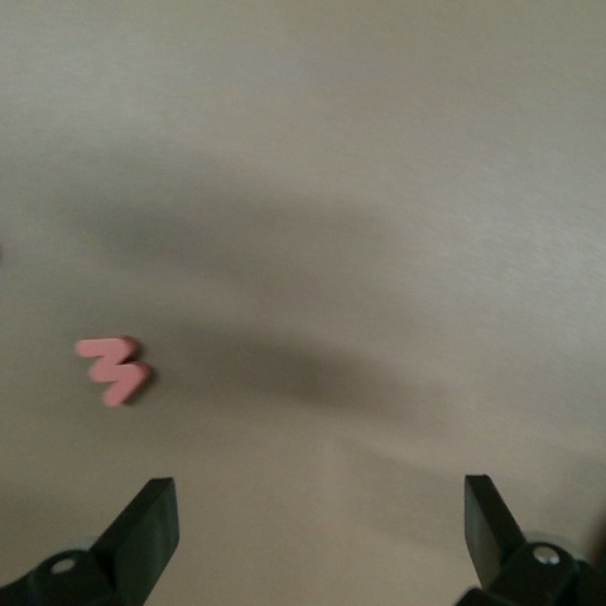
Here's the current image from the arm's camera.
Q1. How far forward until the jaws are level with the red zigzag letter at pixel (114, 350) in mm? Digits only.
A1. 73

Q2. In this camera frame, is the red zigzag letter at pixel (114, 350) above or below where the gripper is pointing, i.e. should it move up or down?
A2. up

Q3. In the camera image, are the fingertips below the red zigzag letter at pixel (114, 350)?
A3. yes

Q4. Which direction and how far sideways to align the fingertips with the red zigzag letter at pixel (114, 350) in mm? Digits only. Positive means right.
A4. -103

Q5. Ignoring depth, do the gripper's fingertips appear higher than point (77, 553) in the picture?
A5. yes

